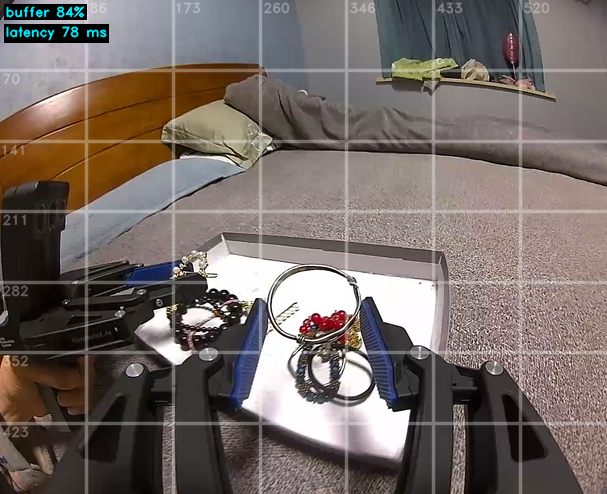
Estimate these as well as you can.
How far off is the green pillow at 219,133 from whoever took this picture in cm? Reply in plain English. From where the picture was taken, the green pillow at 219,133 is about 89.6 cm away.
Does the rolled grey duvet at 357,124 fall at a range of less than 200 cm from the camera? yes
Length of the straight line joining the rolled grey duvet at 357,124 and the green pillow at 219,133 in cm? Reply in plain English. Going straight from the rolled grey duvet at 357,124 to the green pillow at 219,133 covers 52.4 cm.
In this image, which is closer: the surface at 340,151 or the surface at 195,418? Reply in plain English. Looking at the surface at 340,151 and the surface at 195,418, the camera sits closer to the surface at 195,418.
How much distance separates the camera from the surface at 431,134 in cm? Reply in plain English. From the viewpoint of this photo, the surface at 431,134 is 66.7 cm away.
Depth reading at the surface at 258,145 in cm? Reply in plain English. Seen from the camera, the surface at 258,145 lies at a depth of 93.7 cm.
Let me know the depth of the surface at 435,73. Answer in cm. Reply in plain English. In camera coordinates, the surface at 435,73 has a depth of 148.3 cm.
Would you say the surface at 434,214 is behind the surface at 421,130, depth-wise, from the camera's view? no
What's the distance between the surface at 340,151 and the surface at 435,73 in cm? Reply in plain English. Going straight from the surface at 340,151 to the surface at 435,73 covers 153.0 cm.
